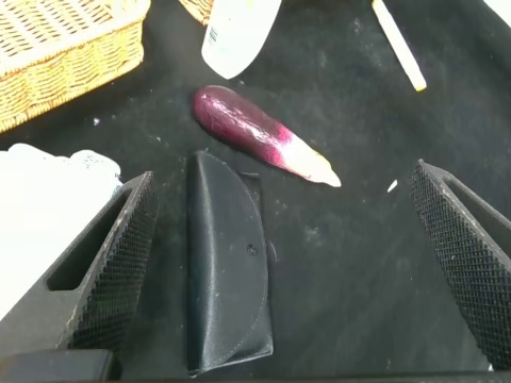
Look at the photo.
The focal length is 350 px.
How long is the purple eggplant? Answer in cm.

17.4 centimeters

Would the purple eggplant go between two walls 9 centimeters apart? Reply YES or NO.

YES

Depth of the purple eggplant from the viewer? Answer in cm.

32.3 centimeters

